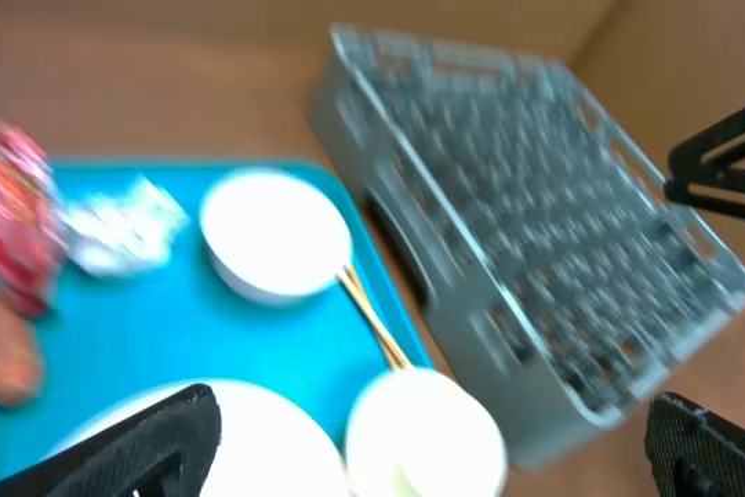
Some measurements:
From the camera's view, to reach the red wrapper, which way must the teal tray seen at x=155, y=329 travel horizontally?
left

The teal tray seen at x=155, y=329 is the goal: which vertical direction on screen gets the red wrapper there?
down

